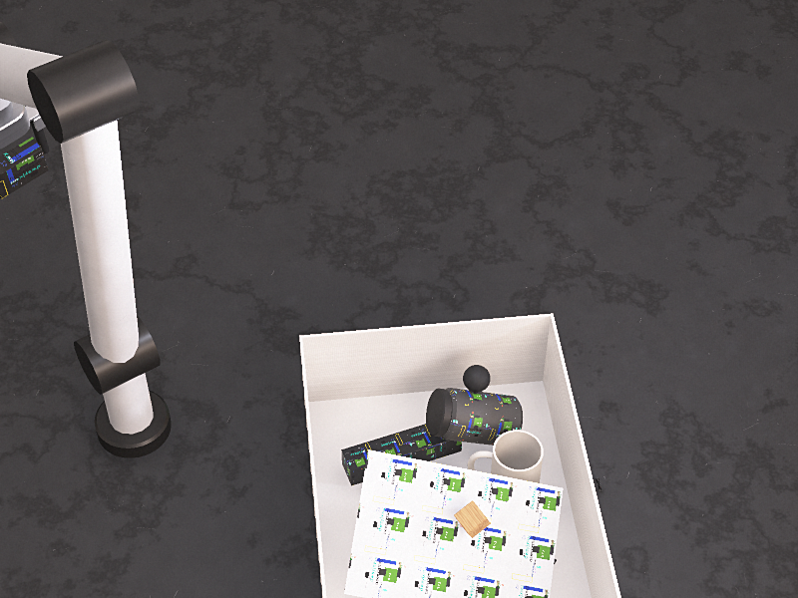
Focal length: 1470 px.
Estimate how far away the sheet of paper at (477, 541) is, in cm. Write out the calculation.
Real size ≈ 29.6 cm
Opposite edges: (356, 522), (553, 554)
Size in the image = √((553 - 356)² + (554 - 522)²) = 200 px
Distance = focal length × real size / size in the image = 1470 × 29.6 / 200 = 217.6 cm
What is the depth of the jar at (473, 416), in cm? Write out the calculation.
Real size ≈ 15.0 cm
Opposite edges: (426, 411), (522, 422)
Size in the image = √((522 - 426)² + (422 - 411)²) = 97 px
Distance = focal length × real size / size in the image = 1470 × 15.0 / 97 = 227.3 cm
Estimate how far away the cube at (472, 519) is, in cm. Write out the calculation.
Real size ≈ 4.2 cm
Opposite edges: (463, 507), (481, 531)
Size in the image = √((481 - 463)² + (531 - 507)²) = 30 px
Distance = focal length × real size / size in the image = 1470 × 4.2 / 30 = 205.8 cm
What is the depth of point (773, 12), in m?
3.071
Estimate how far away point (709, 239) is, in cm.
264.5
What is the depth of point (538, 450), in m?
2.229
